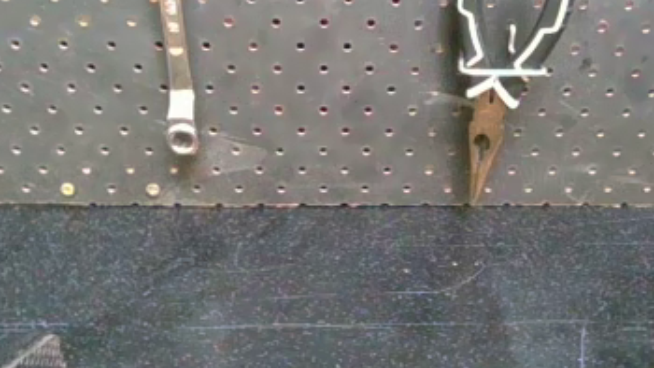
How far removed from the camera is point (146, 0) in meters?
0.318

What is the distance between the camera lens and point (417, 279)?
33.0 cm

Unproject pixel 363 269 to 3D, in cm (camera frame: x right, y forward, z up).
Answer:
(2.0, 33.5, -4.7)

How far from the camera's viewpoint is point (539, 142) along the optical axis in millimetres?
362

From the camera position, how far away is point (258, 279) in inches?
12.95

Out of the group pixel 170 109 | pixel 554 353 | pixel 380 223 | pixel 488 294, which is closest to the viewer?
pixel 554 353

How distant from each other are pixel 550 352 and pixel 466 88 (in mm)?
148

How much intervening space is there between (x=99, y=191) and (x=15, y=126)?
0.198 feet

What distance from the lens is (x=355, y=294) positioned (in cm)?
32.0

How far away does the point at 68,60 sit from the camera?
1.095 feet

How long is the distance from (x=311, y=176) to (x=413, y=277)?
0.292 feet

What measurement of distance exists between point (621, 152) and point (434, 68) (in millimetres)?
132

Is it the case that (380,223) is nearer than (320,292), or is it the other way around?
(320,292)

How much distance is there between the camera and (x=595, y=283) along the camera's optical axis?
1.075 feet

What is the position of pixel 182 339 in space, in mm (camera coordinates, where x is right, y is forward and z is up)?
(-68, 295, -73)

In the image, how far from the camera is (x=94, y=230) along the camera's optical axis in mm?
361

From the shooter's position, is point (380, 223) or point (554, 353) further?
point (380, 223)

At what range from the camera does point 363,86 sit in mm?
343

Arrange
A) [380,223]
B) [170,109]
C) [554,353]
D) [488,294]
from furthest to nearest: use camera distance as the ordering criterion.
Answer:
[380,223] → [170,109] → [488,294] → [554,353]

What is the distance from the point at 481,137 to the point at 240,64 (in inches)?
5.75

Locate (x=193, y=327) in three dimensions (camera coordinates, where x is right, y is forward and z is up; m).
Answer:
(-0.064, 0.300, -0.069)

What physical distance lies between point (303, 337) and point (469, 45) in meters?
0.176

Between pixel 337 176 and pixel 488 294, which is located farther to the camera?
pixel 337 176
